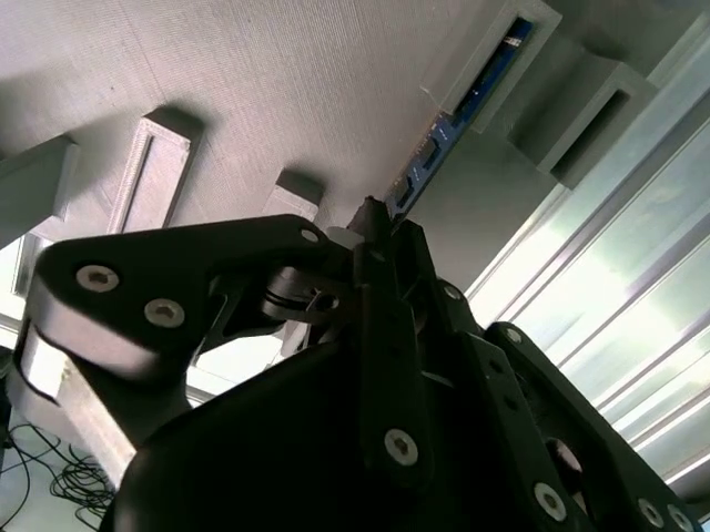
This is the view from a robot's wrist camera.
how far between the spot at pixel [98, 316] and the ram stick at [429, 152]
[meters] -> 0.104 m.
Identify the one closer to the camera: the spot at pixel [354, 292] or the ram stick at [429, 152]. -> The spot at pixel [354, 292].
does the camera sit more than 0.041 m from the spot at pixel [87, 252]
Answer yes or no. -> Yes.
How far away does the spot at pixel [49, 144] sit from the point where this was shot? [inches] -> 5.8 in.
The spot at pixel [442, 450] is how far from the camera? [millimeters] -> 75 mm.
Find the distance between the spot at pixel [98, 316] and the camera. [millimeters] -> 65 mm.
